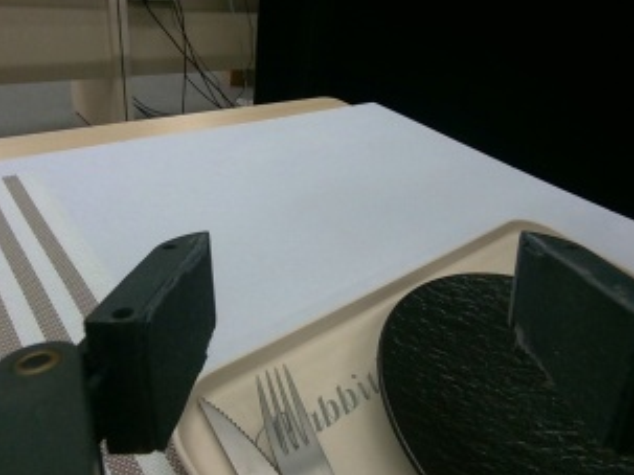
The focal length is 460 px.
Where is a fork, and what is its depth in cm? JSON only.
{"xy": [300, 455], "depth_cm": 22.2}
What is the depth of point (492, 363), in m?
0.28
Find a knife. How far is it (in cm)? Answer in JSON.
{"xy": [241, 446], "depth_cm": 22.0}
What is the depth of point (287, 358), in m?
0.27
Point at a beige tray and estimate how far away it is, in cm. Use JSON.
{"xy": [327, 352], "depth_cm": 28.1}
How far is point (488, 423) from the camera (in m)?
0.24
